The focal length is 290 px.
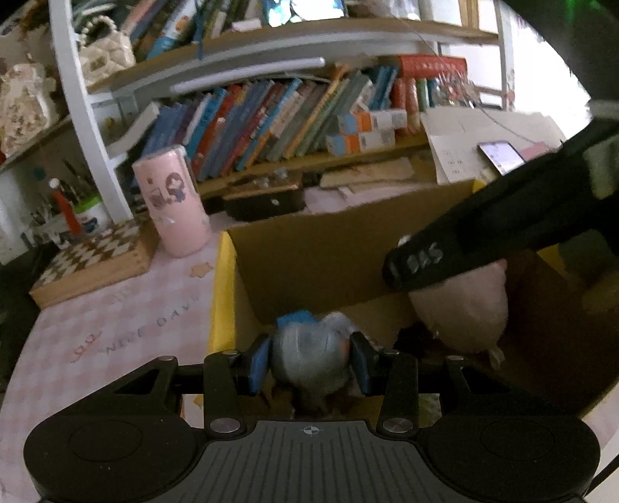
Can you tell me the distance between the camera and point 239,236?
233 mm

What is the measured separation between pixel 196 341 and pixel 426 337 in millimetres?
234

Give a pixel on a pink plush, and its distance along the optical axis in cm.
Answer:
(461, 311), 19.1 cm

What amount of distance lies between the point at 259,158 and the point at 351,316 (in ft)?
1.481

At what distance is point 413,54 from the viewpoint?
1.914ft

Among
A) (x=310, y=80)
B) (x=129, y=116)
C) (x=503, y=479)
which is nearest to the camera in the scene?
(x=503, y=479)

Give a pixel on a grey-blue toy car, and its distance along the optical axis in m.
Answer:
(307, 358), 0.126 m

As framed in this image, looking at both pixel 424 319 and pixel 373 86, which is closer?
pixel 424 319

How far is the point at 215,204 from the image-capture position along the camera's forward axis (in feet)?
1.825

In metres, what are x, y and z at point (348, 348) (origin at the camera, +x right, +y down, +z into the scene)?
(0.018, 0.045, 0.131)

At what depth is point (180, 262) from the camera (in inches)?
16.82

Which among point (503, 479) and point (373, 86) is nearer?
point (503, 479)

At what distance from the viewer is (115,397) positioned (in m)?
0.061

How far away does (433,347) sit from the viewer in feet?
0.754

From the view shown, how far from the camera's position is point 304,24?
42.6 cm

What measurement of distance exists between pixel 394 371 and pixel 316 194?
1.561 feet

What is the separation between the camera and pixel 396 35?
0.499 metres

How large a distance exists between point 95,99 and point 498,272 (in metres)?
0.673

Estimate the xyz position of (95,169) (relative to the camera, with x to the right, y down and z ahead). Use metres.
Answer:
(-0.406, -0.162, 0.437)
